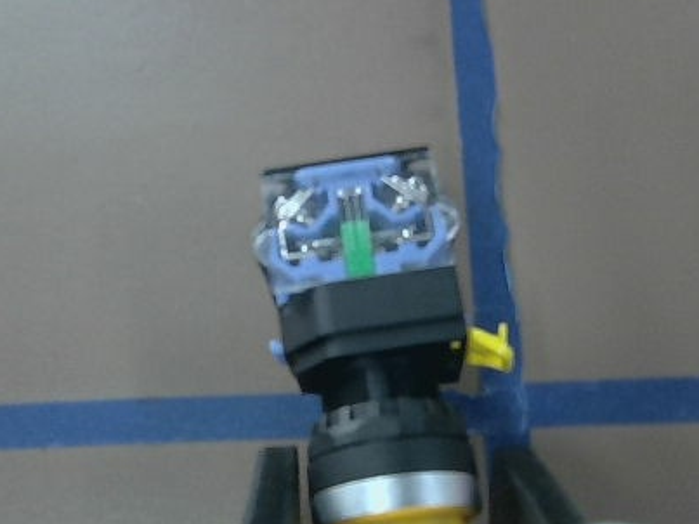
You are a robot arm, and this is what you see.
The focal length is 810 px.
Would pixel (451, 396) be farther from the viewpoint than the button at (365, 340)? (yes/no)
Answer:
Yes
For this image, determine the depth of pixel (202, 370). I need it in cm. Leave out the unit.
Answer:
17.0
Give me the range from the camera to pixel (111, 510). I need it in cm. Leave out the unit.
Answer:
16.0
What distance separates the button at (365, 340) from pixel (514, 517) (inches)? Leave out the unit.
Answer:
1.5
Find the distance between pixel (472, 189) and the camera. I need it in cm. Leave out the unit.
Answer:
18.3
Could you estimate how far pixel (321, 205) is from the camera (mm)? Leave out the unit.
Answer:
151
